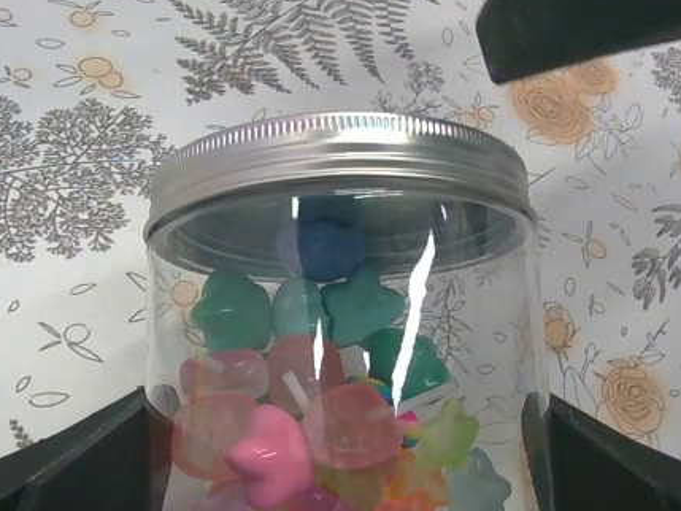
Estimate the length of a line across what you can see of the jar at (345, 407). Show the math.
True size ≈ 7.2 cm
Opposite edges: (154, 409), (545, 406)
Size in the image = √((545 - 154)² + (409 - 406)²) = 391 px
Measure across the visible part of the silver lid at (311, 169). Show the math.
True size ≈ 6.9 cm
Opposite edges: (152, 180), (518, 156)
Size in the image = √((518 - 152)² + (180 - 156)²) = 367 px
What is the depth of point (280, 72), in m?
0.25
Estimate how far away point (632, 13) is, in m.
0.11
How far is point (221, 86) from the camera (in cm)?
23.5
